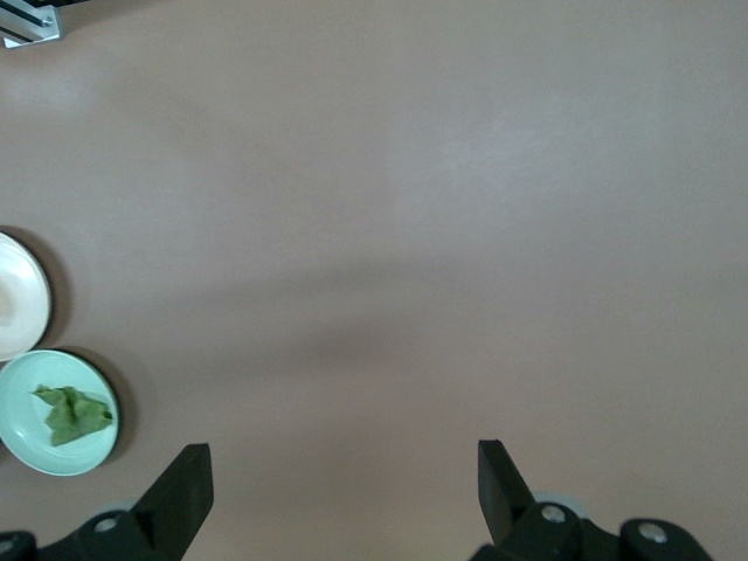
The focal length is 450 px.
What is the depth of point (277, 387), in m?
0.647
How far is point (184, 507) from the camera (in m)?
0.125
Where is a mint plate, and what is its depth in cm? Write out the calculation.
Location: (29, 442)
Edges: (60, 351), (60, 476)
Apparent size = 476 − 351 = 125 px
Actual size ≈ 19.5 cm
Distance from the camera = focal length × actual size / apparent size = 450 × 19.5 / 125 = 70.2 cm
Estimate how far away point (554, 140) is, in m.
0.549
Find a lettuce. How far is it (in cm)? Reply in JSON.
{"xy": [74, 414], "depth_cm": 67.9}
